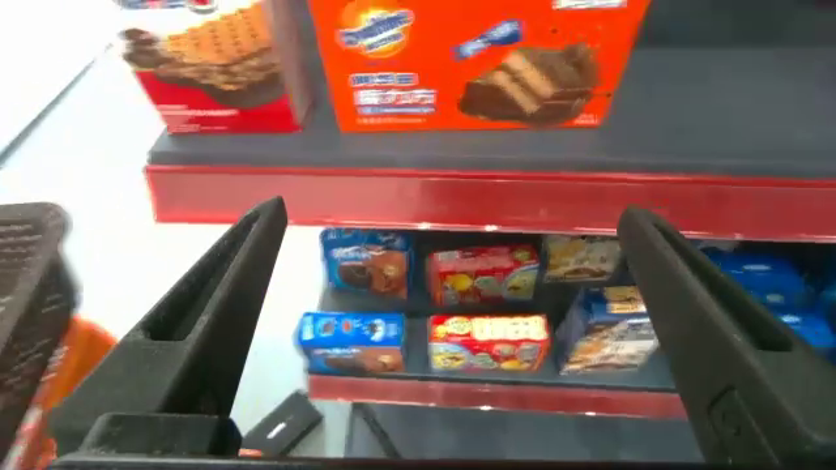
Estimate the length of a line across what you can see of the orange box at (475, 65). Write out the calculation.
Physical size ≈ 15.9 cm
Edges: (325, 65), (625, 65)
Apparent size = 625 - 325 = 300 px
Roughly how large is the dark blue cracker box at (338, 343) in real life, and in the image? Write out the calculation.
Physical size ≈ 11.8 cm
Edges: (298, 343), (402, 343)
Apparent size = 402 - 298 = 104 px
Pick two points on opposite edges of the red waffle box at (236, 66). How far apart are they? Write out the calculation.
Physical size ≈ 8.9 cm
Edges: (131, 66), (301, 66)
Apparent size = 301 - 131 = 170 px
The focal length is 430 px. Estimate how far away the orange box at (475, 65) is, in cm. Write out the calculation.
Distance from the camera = focal length × physical size / apparent size = 430 × 15.9 / 300 = 22.8 cm
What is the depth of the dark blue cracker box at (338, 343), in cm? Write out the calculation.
Distance from the camera = focal length × physical size / apparent size = 430 × 11.8 / 104 = 48.8 cm
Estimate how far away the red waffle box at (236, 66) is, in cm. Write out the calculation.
Distance from the camera = focal length × physical size / apparent size = 430 × 8.9 / 170 = 22.5 cm
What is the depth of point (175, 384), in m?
0.071
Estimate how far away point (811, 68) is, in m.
0.286
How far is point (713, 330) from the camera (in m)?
0.085
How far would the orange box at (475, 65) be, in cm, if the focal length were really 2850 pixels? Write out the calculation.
Distance from the camera = focal length × physical size / apparent size = 2850 × 15.9 / 300 = 151.1 cm
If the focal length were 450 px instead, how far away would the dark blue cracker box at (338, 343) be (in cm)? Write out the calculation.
Distance from the camera = focal length × physical size / apparent size = 450 × 11.8 / 104 = 51.1 cm
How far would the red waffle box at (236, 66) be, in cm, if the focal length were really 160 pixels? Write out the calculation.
Distance from the camera = focal length × physical size / apparent size = 160 × 8.9 / 170 = 8.4 cm
